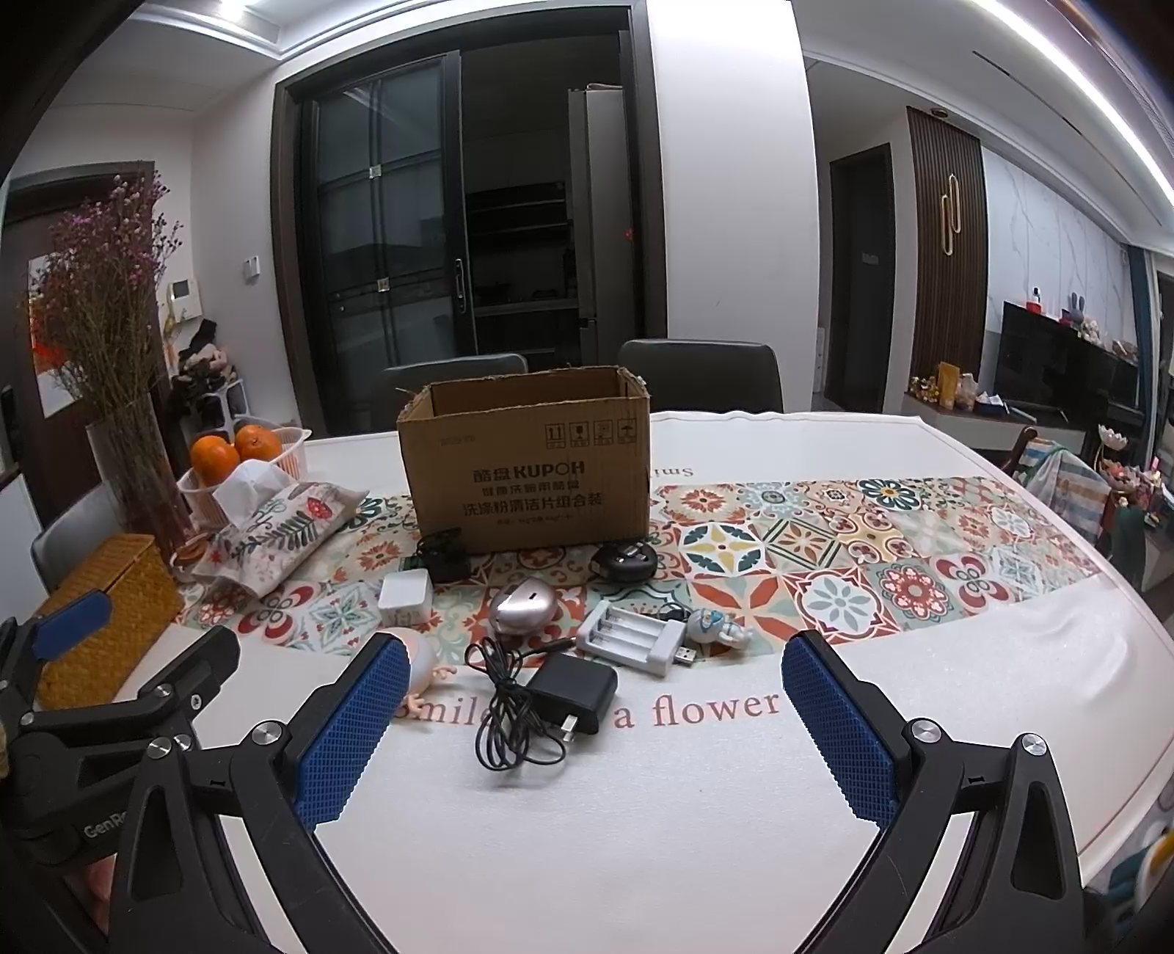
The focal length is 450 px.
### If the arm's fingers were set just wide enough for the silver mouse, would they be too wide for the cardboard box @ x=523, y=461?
no

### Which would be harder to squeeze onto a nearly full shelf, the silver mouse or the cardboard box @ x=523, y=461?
the cardboard box

